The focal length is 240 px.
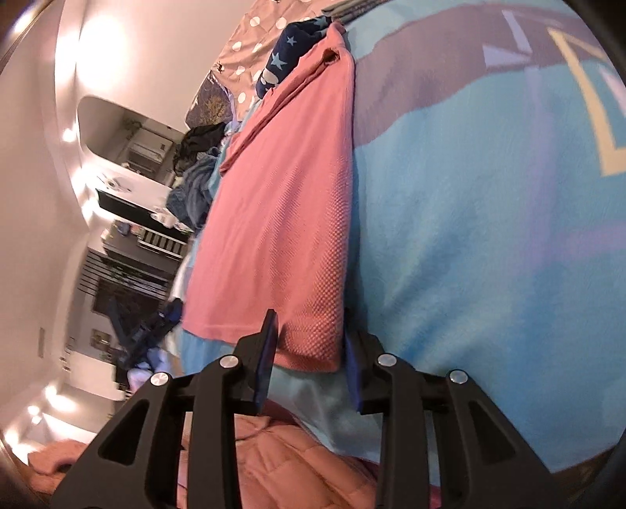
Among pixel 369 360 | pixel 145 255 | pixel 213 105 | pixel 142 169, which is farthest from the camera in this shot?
pixel 145 255

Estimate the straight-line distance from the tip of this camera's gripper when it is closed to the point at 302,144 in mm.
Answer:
147

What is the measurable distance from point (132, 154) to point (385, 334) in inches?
179.43

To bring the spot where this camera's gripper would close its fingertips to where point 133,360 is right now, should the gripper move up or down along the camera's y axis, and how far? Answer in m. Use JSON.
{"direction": "down", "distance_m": 0.132}

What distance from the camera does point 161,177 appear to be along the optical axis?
3270mm

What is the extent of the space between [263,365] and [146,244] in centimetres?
487.9

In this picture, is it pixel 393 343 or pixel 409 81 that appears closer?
pixel 393 343

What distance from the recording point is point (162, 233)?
12.912 ft

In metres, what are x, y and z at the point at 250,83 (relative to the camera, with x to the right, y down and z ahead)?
(-0.323, -0.924, 1.029)

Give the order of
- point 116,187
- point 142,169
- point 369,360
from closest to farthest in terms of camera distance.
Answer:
point 369,360
point 116,187
point 142,169

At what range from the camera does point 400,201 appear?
0.109 meters

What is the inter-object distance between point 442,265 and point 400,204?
38 millimetres

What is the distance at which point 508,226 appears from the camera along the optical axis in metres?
0.064

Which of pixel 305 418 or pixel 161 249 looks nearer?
pixel 305 418

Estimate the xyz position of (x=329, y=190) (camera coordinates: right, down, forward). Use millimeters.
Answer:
(11, -38, 137)

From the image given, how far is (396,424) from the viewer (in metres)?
0.048

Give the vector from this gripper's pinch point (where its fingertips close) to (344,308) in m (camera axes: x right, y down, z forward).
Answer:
(0.016, -0.010, -0.013)

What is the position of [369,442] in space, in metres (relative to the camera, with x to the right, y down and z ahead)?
(0.026, 0.083, 0.080)

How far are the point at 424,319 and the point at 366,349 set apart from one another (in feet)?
0.082

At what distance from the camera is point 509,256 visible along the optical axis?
0.202 ft

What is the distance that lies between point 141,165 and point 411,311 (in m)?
4.472

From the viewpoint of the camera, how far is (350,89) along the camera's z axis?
0.175 meters

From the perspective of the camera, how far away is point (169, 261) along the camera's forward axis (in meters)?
4.102

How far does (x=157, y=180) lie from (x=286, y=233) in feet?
13.455

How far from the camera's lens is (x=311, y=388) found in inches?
4.53

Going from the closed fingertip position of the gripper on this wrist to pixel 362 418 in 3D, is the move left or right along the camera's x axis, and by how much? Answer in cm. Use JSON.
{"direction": "right", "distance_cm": 2.2}
